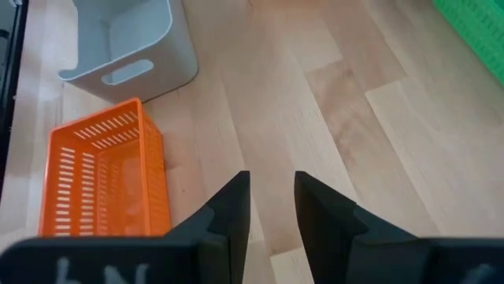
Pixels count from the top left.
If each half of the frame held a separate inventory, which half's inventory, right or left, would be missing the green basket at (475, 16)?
Left.
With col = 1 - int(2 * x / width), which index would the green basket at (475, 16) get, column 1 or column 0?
Column 0.
